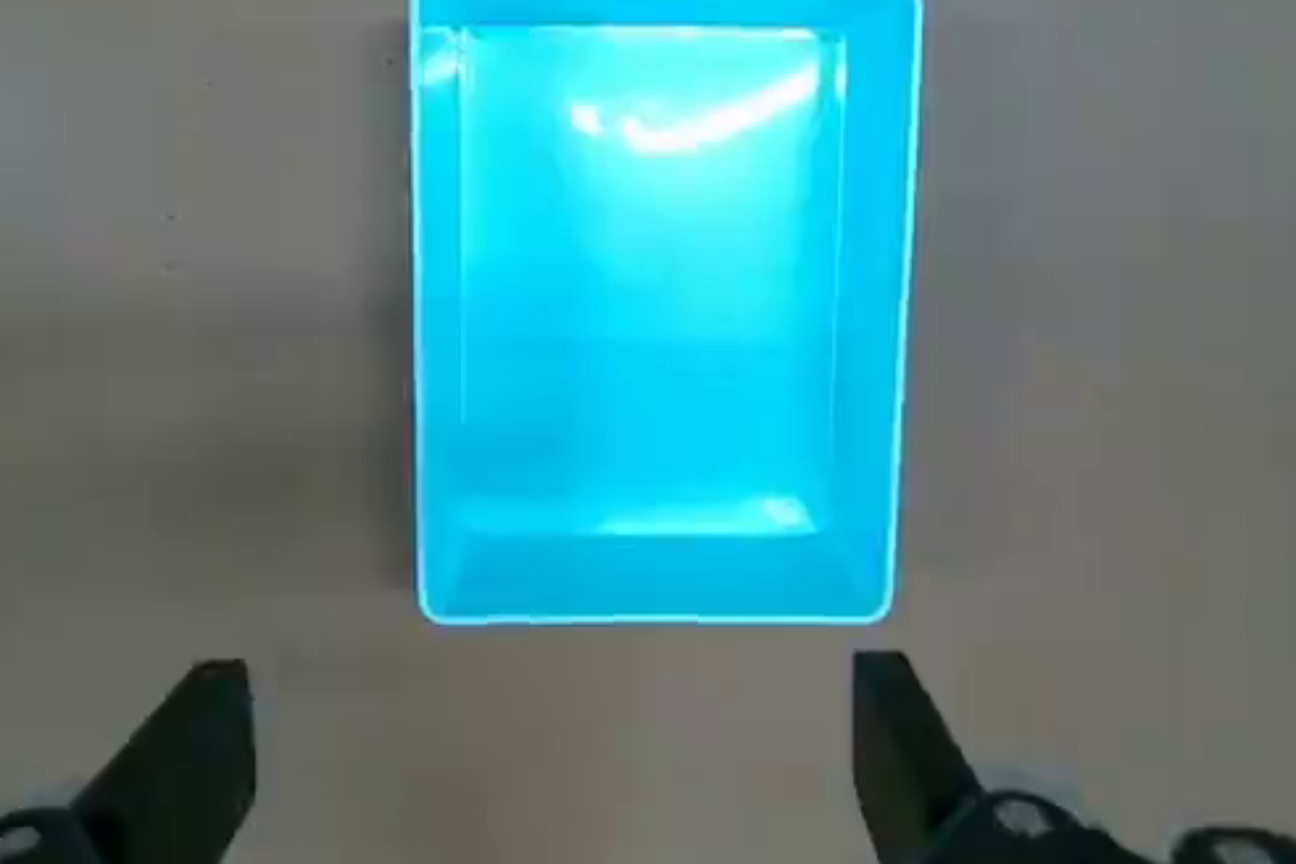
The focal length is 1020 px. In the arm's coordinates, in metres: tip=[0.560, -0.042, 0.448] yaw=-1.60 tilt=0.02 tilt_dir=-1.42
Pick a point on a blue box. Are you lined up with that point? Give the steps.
Blue box: pixel (670, 304)
Going straight down, the gripper lands at: (590, 314)
Offset right in the image ≈ 0.046 m
Offset up in the image ≈ 0.005 m
Image right, in the arm's axes = (cos(yaw), sin(yaw)) = (cos(-1.60), sin(-1.60)) = (-0.029, -1.000)
Image up, in the arm's axes = (-sin(yaw), cos(yaw)) = (1.000, -0.029)
Move = offset right × image right + offset up × image up = 0.046 × (-0.029, -1.000) + 0.005 × (1.000, -0.029) = (0.004, -0.046) m
New position = tip + move = (0.560, -0.042) + (0.004, -0.046) = (0.564, -0.088) m
Length of the move = √(0.004² + (-0.046)²) = 0.046 m
Lined up (within 0.02 m)? 0.046 ≥ 0.02, so no
